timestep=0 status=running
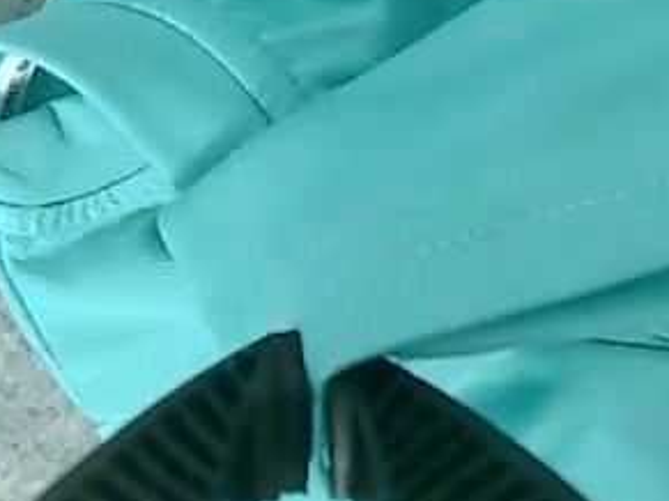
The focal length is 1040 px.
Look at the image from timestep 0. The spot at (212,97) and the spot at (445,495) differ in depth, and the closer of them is the spot at (445,495).
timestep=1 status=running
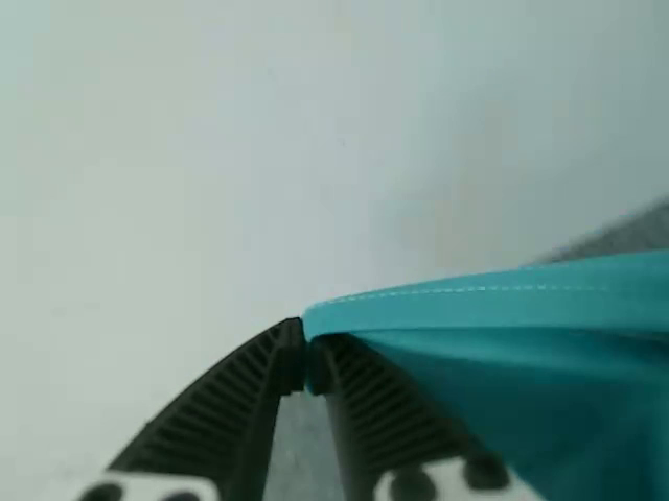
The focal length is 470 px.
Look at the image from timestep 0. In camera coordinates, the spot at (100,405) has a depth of 7.8 inches.
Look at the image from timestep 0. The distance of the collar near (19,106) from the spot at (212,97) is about 1.4 inches.
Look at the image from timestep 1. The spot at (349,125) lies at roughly 13.3 inches from the camera.
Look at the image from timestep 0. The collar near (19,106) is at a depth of 6.8 inches.
